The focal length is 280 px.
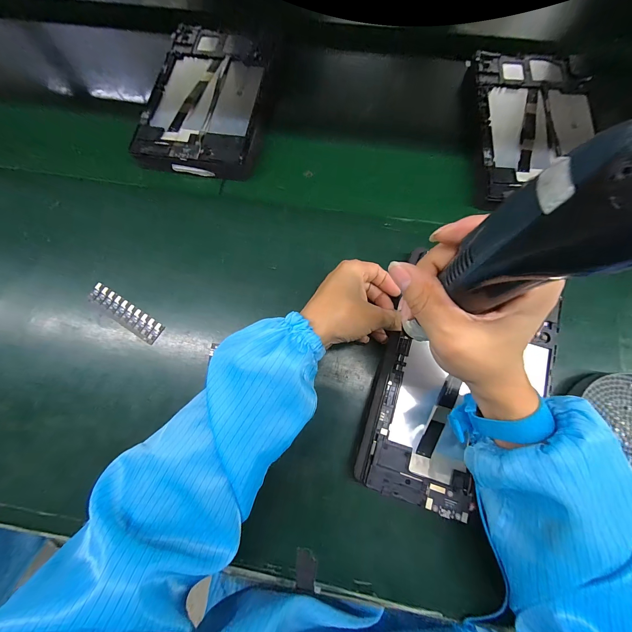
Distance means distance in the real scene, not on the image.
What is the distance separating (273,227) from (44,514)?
1.152ft

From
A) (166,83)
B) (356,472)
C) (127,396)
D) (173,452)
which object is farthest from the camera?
(166,83)

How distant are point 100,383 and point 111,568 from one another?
0.16 meters

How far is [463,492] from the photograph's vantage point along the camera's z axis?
246 mm

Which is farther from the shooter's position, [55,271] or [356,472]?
[55,271]

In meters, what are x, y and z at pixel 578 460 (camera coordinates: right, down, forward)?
(0.152, 0.084, 0.161)

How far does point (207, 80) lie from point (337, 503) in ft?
1.75

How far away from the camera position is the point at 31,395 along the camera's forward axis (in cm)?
27.8

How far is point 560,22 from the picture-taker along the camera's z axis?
26.52 inches

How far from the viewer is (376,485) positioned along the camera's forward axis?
0.25 meters

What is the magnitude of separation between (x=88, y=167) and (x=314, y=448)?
90.3 cm

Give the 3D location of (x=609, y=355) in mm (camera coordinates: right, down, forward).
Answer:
(312, 42, 295)

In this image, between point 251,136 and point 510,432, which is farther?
point 251,136

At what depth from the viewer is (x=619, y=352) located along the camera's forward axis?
295 mm

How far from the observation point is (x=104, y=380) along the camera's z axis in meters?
0.28

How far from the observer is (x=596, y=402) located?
0.28 m

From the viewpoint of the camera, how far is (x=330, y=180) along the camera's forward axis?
1.168 ft

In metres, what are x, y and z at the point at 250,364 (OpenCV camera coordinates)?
(-0.049, 0.036, 0.207)

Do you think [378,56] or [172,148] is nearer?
[172,148]

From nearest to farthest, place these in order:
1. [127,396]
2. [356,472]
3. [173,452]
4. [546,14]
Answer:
[173,452] < [356,472] < [127,396] < [546,14]

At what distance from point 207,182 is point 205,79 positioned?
148 millimetres

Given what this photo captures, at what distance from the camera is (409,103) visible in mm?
820

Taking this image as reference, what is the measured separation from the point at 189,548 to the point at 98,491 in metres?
0.08
